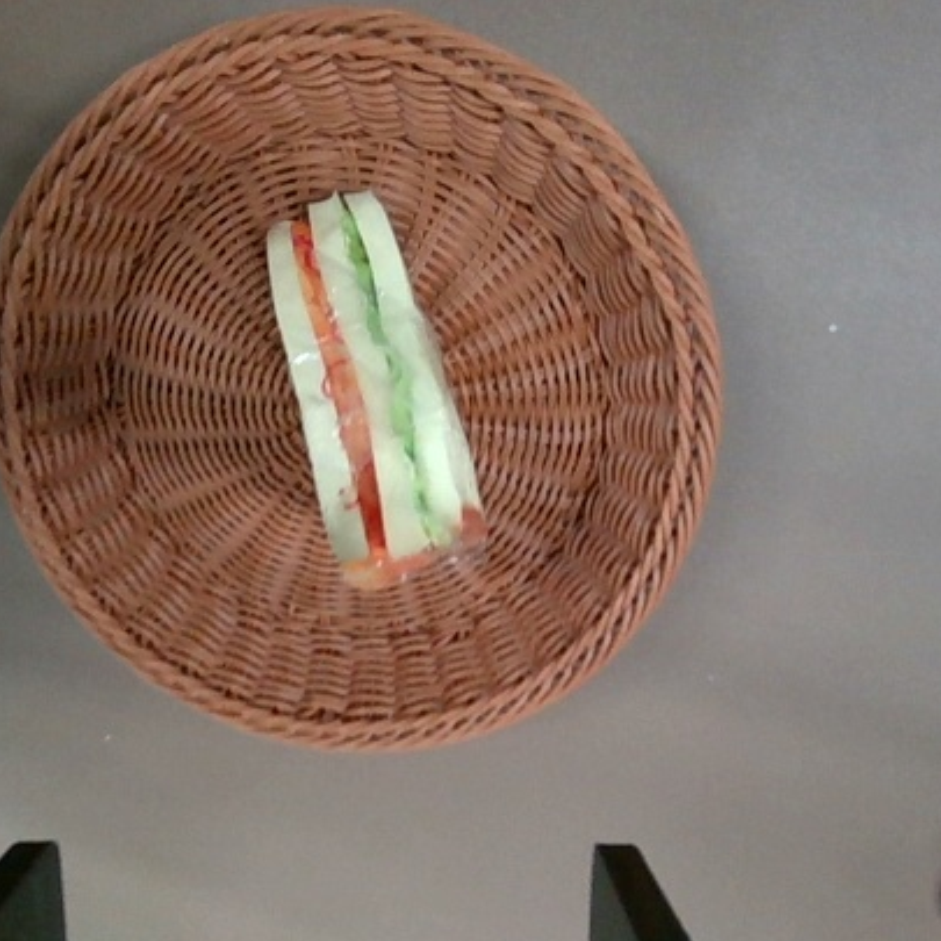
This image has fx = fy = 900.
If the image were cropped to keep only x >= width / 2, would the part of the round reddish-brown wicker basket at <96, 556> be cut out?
yes
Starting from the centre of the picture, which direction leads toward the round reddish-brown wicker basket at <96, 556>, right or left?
left
